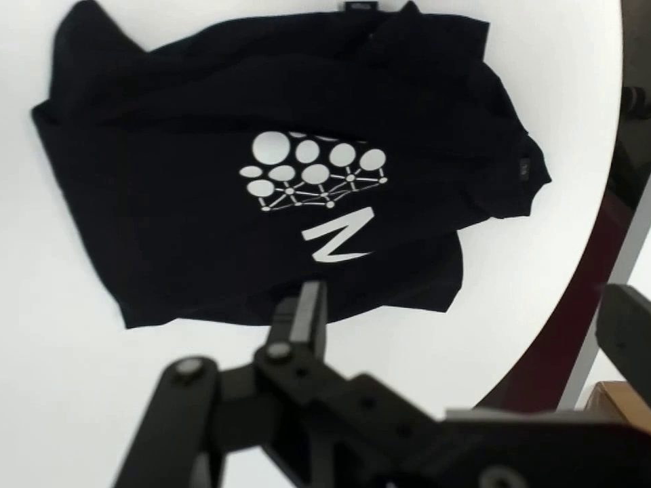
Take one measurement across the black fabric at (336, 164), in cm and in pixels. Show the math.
Physical size ~ 40.3 cm
Edge pixels: (51, 164), (543, 164)
Size in pixels = 543 - 51 = 492 px
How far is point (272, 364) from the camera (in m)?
0.112
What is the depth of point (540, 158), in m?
0.447
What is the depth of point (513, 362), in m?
0.563
